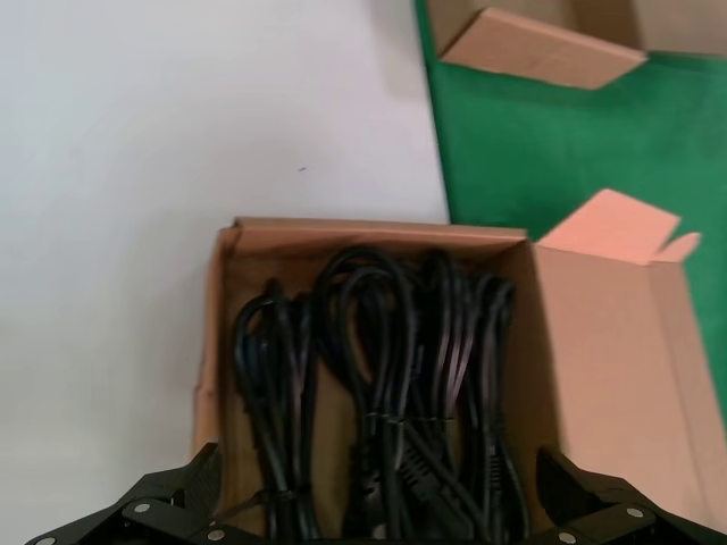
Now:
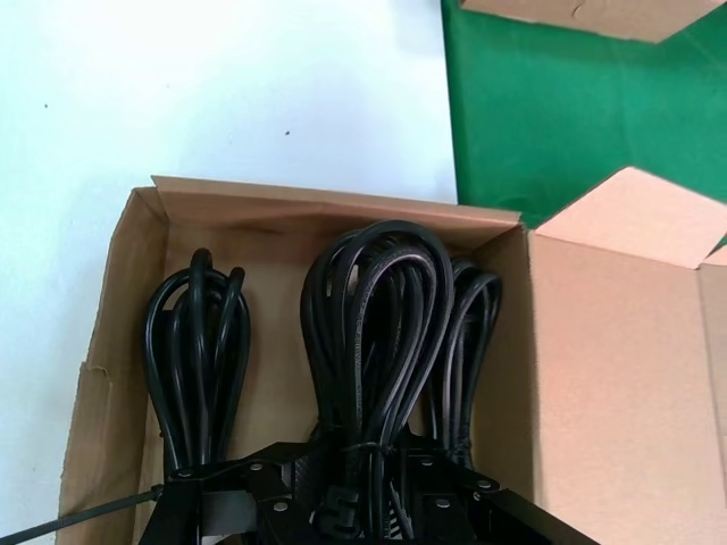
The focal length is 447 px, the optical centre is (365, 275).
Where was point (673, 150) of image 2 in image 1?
[615, 174]
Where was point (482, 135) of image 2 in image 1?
[468, 167]
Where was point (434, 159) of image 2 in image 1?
[432, 189]
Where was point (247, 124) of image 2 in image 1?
[269, 163]
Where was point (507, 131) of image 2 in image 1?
[488, 163]
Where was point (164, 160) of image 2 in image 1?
[197, 198]
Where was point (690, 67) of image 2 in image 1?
[617, 108]
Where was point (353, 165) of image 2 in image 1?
[365, 196]
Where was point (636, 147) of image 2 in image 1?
[588, 173]
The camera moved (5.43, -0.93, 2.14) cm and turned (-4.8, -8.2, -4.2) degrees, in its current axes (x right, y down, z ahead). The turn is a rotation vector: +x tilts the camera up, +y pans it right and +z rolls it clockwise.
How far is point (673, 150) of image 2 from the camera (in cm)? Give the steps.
Match in image 1: (615, 174)
Lens distortion: small
Without the rotation = (615, 174) rotated by (4.8, 8.2, 4.2) degrees = (724, 145)
Parallax in x = 724 - 673 = 51 px
Pixels from centre = 724 - 365 = 359 px
Depth = (focal length * move right - pixels from centre * move ahead) / parallax = (447 * 5.43 - 359 * 2.14) / 51 = (2427.21 - 768.26) / 51 = 1658.95 / 51 = 32.5 cm
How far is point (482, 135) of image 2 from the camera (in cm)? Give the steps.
Match in image 1: (468, 167)
Lens distortion: small
Without the rotation = (468, 167) rotated by (4.8, 8.2, 4.2) degrees = (551, 131)
Parallax in x = 551 - 482 = 69 px
Pixels from centre = 551 - 365 = 186 px
Depth = (focal length * move right - pixels from centre * move ahead) / parallax = (447 * 5.43 - 186 * 2.14) / 69 = (2427.21 - 398.04) / 69 = 2029.17 / 69 = 29.4 cm
